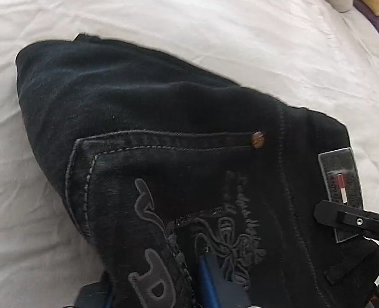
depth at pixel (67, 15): 21 cm
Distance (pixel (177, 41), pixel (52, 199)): 20 cm
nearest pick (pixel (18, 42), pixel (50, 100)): pixel (50, 100)
